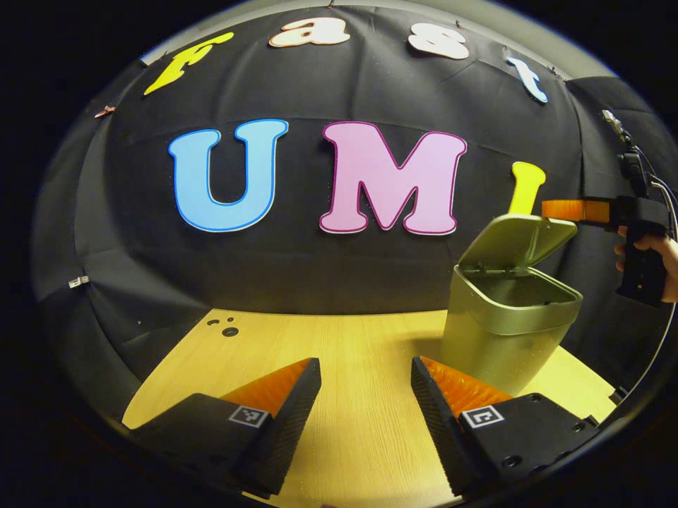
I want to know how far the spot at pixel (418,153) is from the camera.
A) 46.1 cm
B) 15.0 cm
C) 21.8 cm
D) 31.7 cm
A
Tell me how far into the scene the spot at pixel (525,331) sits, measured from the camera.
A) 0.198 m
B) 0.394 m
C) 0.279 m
A
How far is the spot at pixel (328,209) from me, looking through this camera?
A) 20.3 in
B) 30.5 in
A
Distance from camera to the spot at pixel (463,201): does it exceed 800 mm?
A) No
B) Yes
A
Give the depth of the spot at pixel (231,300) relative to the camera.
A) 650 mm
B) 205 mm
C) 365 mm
A
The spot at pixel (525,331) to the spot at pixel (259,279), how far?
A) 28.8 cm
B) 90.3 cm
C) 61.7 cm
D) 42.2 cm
C
